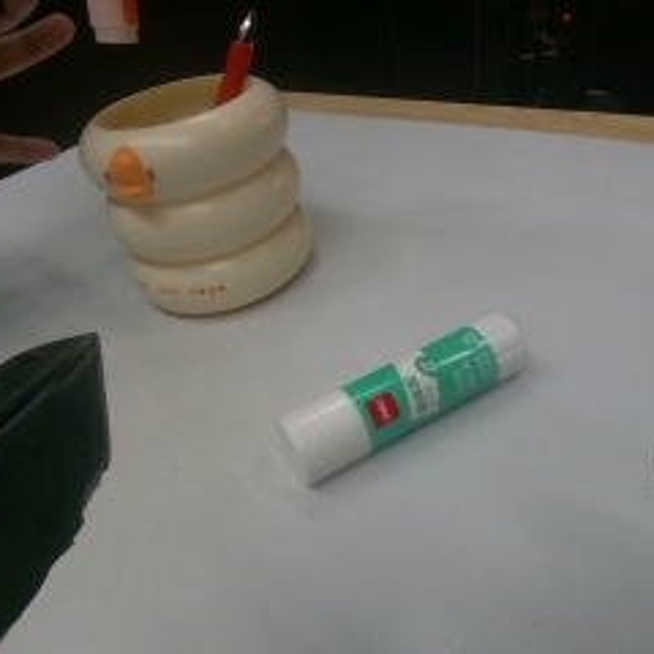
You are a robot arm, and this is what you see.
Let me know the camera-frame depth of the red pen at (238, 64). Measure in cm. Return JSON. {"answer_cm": 29.4}
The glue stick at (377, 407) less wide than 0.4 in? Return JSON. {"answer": false}
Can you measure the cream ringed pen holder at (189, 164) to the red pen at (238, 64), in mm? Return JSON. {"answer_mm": 73}
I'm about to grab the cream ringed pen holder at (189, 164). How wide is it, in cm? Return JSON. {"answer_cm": 9.2}
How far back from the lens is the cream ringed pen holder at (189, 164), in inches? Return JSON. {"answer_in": 10.1}
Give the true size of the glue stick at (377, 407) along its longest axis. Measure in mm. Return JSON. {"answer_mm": 97}
